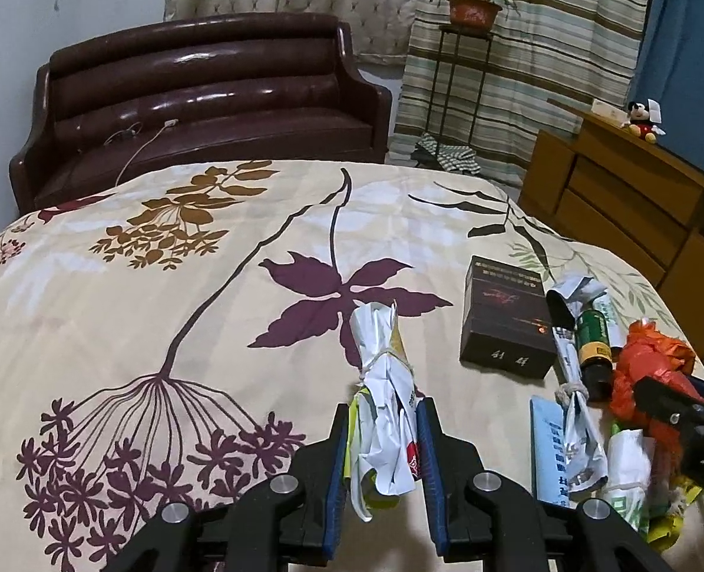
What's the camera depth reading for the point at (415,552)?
4.5 in

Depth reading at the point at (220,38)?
63.1 in

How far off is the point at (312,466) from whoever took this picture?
3.3 in

